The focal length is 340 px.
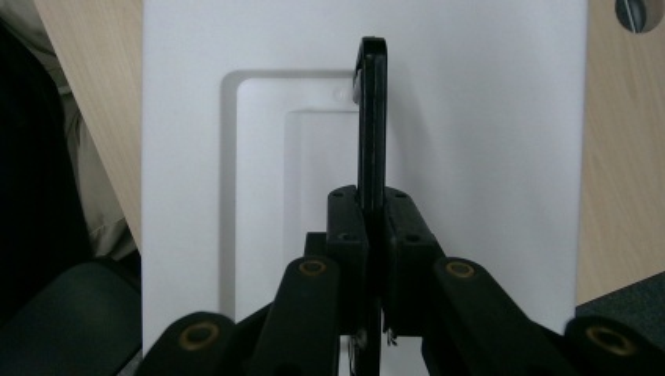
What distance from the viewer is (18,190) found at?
33.0cm

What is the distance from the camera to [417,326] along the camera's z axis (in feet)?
0.244

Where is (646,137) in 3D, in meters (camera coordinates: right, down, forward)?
(0.307, -0.049, 0.330)

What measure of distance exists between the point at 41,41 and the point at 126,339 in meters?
0.343

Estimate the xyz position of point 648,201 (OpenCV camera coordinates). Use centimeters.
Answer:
(31.4, 1.4, 33.7)

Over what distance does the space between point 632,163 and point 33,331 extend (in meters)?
0.556

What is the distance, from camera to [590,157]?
32.9 centimetres

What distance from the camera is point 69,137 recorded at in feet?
1.238

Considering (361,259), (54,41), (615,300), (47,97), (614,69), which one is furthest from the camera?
(615,300)

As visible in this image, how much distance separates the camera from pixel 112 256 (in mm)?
416

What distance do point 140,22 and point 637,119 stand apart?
0.472 metres

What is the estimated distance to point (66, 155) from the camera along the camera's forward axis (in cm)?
36.9

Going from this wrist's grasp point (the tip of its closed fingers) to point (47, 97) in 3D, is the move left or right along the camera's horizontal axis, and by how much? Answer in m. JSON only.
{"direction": "left", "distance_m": 0.310}

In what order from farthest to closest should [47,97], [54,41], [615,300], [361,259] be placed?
[615,300]
[47,97]
[54,41]
[361,259]

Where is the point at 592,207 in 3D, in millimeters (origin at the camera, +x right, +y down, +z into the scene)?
(255, 20, 332)

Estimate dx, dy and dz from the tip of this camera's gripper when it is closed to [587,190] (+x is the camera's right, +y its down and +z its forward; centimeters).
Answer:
(24.1, -0.4, 21.9)

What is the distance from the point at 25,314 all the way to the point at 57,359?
44mm

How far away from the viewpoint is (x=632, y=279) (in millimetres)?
343

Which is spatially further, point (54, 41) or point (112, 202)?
point (112, 202)

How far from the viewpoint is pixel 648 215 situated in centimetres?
33.8

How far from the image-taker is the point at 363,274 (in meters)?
0.075

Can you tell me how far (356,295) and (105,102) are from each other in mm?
317

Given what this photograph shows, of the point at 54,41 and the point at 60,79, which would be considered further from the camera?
the point at 60,79

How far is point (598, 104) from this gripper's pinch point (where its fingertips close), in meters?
0.338

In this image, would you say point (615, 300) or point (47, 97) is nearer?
point (47, 97)

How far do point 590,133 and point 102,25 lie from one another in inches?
18.09

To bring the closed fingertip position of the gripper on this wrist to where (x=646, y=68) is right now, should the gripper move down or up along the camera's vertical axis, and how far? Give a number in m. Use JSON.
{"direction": "up", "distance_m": 0.121}
